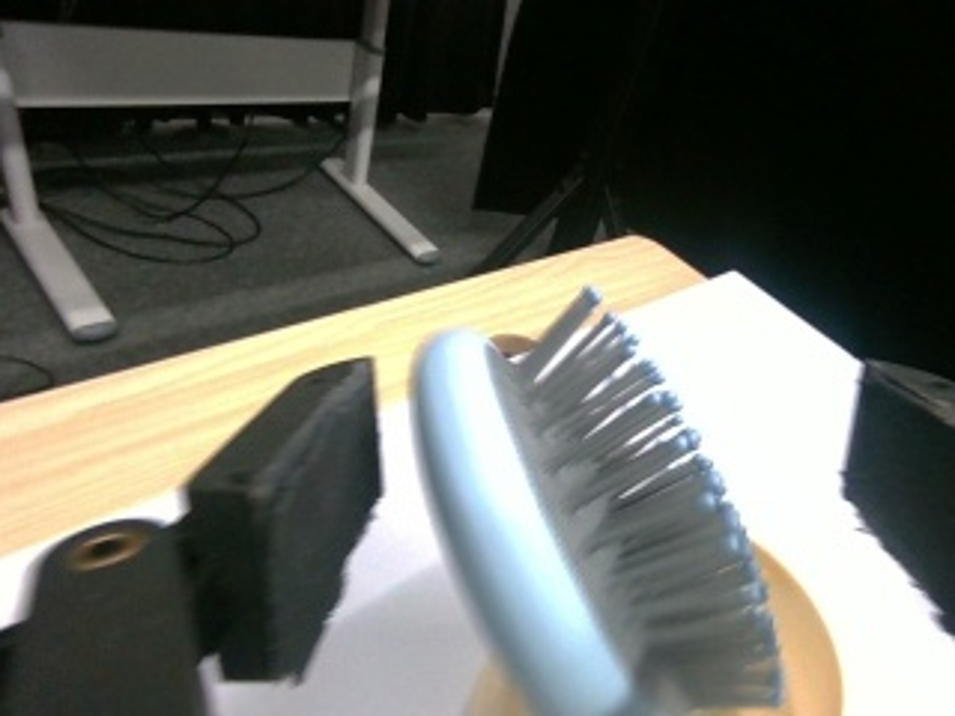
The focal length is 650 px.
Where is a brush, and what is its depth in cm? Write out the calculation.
Location: (598, 547)
Endpoints: (463, 587), (715, 470)
Size in pixels = sqrt((715 - 463)^2 + (587 - 470)^2) = 278 px
True size: about 3.5 cm
Distance from the camera = focal length * true size / size in pixels = 650 * 3.5 / 278 = 8.2 cm
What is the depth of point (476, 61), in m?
2.22
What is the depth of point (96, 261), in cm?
128.4
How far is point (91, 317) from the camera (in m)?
1.13
